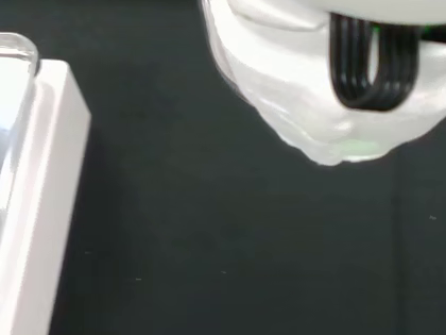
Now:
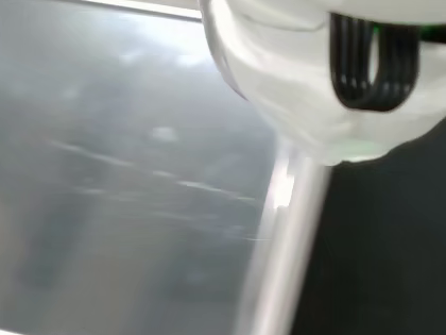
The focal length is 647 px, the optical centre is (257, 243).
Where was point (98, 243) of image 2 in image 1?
out of view
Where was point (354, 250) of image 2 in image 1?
[111, 235]
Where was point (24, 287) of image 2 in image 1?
out of view
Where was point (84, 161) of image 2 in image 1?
out of view
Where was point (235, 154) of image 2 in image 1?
out of view
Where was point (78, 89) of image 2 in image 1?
out of view
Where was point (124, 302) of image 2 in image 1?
out of view
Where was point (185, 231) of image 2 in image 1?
out of view
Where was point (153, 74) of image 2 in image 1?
out of view
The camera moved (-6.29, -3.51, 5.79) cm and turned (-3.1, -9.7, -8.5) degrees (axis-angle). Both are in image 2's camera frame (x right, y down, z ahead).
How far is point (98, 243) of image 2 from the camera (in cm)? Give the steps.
Same point in image 1: out of view, so can't triangulate
Depth: about 24.8 cm
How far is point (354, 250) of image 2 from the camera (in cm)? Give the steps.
Same point in image 1: (111, 235)
Lens distortion: small
Without the rotation = (111, 235) rotated by (3.1, 9.7, 8.5) degrees = (228, 187)
Disparity in x = 228 - 354 = -126 px
Pixels from centre = 228 - 257 = -29 px
Depth = (focal length * move right - pixels from centre * move ahead) / disparity = (647 * (-6.29) - (-29) * 5.79) / (-126) = (-4069.63 - (-167.91)) / (-126) = -3901.72 / (-126) = 31.0 cm
